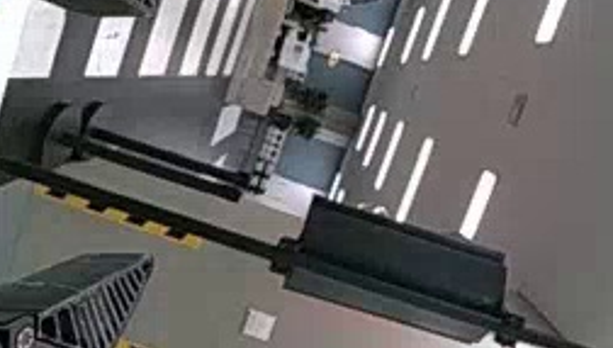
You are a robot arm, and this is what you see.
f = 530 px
The spot at x=329, y=181 appears at a camera distance of 9.8 meters.
The spot at x=113, y=225 appears at a camera distance of 2.4 meters.
The spot at x=558, y=242 appears at a camera distance of 3.0 meters.
